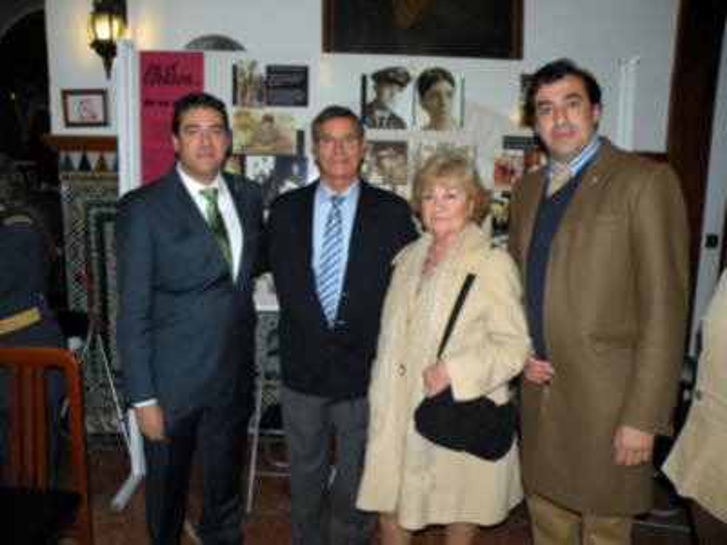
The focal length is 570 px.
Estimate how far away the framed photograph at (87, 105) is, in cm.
311.2
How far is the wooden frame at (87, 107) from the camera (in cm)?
311.2
